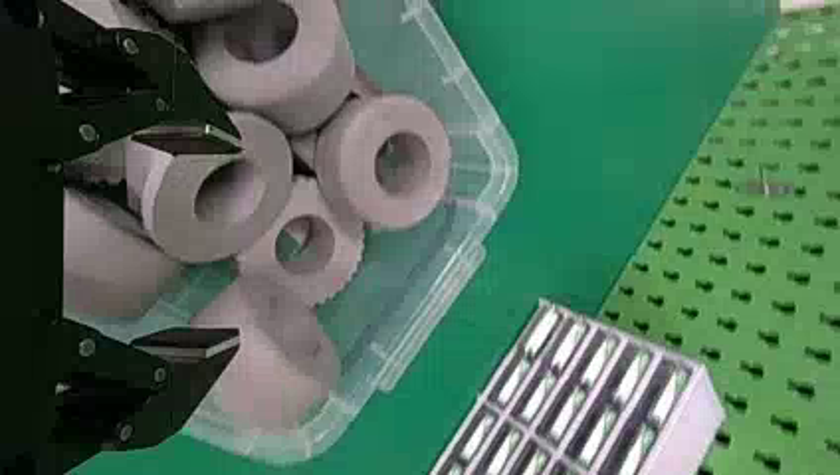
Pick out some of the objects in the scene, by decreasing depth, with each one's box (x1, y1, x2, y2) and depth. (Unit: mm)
- green perforated board: [602, 8, 840, 475]; 639 mm
- gray cylindrical ring: [315, 95, 452, 230]; 357 mm
- clear plastic bin: [93, 0, 517, 465]; 338 mm
- gray cylindrical ring: [194, 0, 355, 133]; 259 mm

